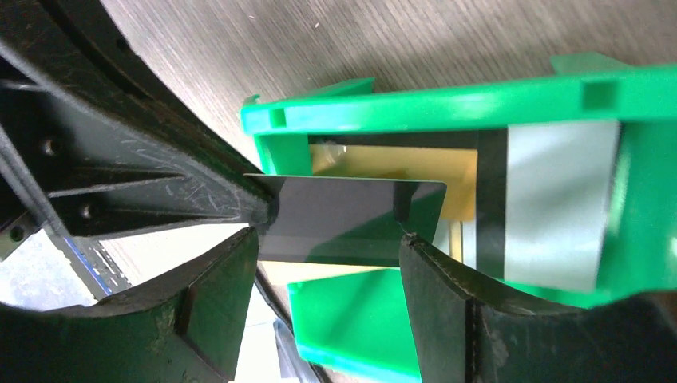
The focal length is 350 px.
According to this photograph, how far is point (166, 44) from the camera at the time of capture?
9.10 inches

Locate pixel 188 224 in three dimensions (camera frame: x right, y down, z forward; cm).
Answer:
(-6.2, 1.2, 14.7)

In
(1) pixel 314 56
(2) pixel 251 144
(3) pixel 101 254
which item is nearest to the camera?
(1) pixel 314 56

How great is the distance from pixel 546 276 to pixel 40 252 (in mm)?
620

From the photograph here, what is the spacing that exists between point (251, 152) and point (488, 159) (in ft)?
0.496

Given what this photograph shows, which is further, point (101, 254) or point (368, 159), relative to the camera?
point (101, 254)

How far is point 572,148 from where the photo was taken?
0.129 metres

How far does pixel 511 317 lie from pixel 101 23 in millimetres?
155

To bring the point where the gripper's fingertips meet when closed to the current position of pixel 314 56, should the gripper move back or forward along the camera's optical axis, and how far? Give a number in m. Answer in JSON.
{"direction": "forward", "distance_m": 0.036}

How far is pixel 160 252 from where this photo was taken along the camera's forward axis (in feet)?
1.130

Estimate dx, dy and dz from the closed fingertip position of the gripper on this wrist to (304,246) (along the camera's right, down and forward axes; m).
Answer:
(-0.010, 0.004, 0.005)

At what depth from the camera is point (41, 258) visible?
49.9 cm

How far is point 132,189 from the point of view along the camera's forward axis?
13.9 centimetres

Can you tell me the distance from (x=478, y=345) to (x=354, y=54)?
0.487 feet

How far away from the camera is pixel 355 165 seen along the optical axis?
0.176 m

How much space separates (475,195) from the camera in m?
0.153

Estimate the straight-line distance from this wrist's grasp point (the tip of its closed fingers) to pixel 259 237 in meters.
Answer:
0.031

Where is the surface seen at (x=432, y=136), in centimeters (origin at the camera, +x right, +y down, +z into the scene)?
(4.3, -2.6, 15.2)

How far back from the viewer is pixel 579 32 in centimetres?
13.2

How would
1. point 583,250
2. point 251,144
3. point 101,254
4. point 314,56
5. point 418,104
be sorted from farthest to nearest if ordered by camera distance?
point 101,254, point 251,144, point 314,56, point 583,250, point 418,104

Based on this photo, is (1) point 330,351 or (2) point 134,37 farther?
(2) point 134,37

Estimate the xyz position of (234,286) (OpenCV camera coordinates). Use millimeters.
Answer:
(-34, 31, 116)

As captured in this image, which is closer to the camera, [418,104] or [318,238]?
[418,104]

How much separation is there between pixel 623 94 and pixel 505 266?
0.103 metres

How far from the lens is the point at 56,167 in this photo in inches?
4.90

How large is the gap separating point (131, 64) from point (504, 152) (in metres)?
0.149

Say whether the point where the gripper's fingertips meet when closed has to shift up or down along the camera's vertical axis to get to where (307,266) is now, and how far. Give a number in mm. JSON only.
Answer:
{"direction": "down", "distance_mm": 20}
